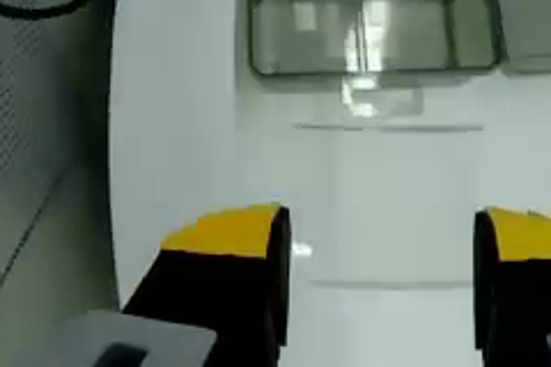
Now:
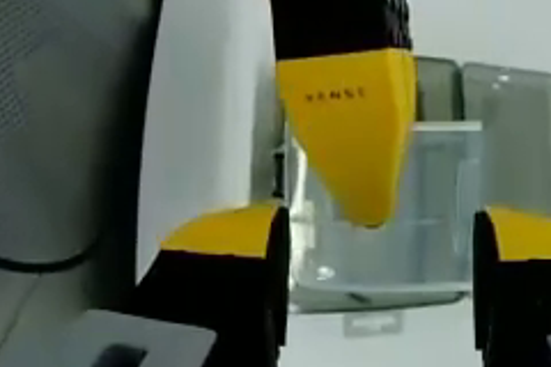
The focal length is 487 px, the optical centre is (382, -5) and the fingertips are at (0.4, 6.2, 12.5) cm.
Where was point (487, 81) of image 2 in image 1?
out of view
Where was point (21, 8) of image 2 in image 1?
out of view
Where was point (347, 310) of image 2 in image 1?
[361, 87]
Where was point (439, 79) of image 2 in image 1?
out of view
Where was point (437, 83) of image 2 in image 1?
out of view
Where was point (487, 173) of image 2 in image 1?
out of view
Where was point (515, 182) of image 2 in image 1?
out of view
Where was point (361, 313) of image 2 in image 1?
[377, 88]
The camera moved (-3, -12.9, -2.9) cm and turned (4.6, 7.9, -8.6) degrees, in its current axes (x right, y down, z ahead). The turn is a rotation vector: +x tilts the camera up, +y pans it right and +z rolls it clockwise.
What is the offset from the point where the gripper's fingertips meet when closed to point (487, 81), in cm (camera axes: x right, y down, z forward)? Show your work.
Match in image 1: out of view, so can't triangulate
Depth by eye ≈ 34.2 cm
Right of the camera ≈ 7.6 cm
Down from the camera ≈ 6.2 cm
From the fingertips = (right, down, depth) - fingertips = (7.6, 6.2, 34.2) - (0.4, 6.2, 12.5) = (7.2, 0.0, 21.7) cm
Between the fingers? no
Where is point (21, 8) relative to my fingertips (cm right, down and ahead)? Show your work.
Match in image 1: out of view, so can't triangulate
Depth by eye ≈ 17.7 cm
Right of the camera ≈ -16.4 cm
Down from the camera ≈ 0.6 cm
From the fingertips = (right, down, depth) - fingertips = (-16.4, 0.6, 17.7) - (0.4, 6.2, 12.5) = (-16.8, -5.6, 5.2) cm
Between the fingers? no
